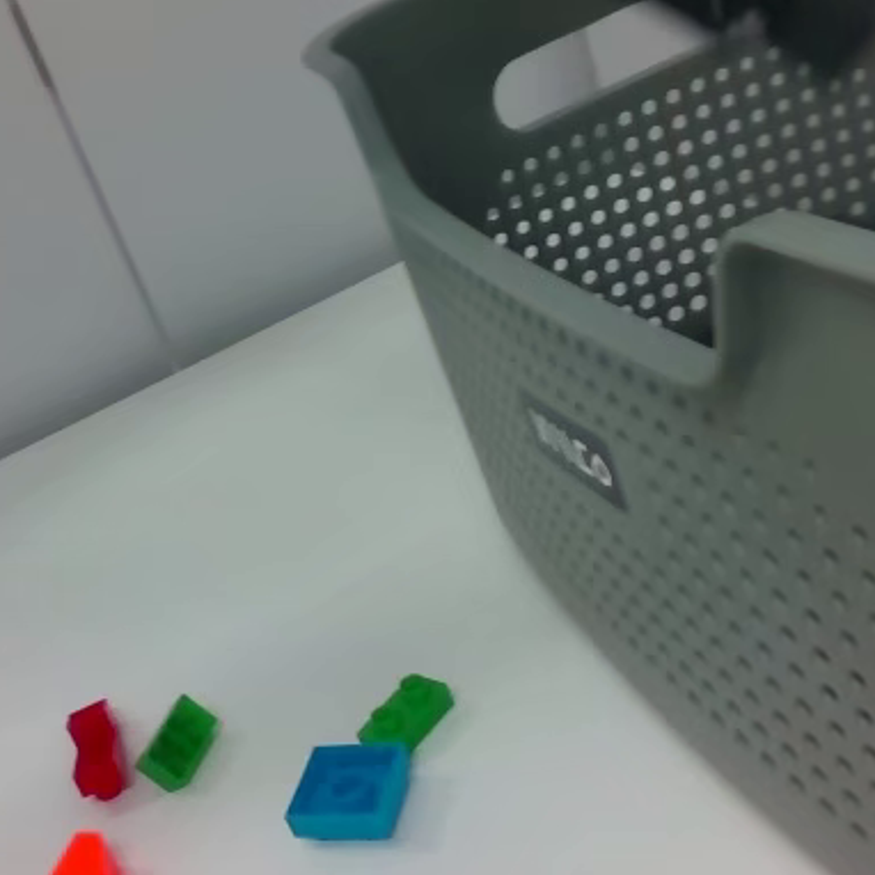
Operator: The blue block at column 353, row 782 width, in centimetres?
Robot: 3.4 cm
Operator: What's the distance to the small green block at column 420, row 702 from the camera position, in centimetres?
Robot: 45.3 cm
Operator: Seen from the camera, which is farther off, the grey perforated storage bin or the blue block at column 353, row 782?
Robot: The blue block
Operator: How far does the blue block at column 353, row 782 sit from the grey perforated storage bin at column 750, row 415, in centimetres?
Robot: 21.0 cm
